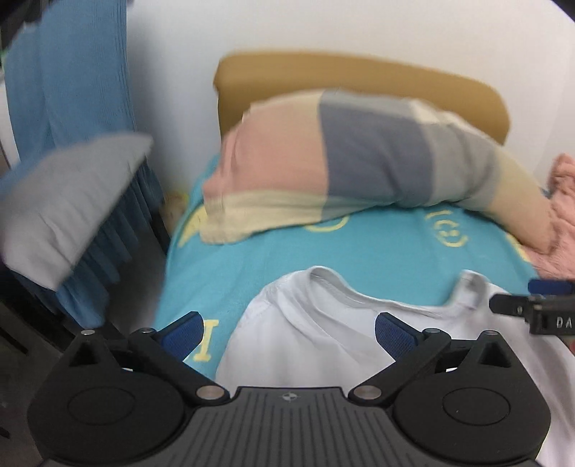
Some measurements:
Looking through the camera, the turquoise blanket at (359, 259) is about 21.6 centimeters away.
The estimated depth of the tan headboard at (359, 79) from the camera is 36.2 centimeters.
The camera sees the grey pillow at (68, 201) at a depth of 29.5 centimeters.
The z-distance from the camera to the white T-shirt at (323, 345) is 14.5 centimeters.
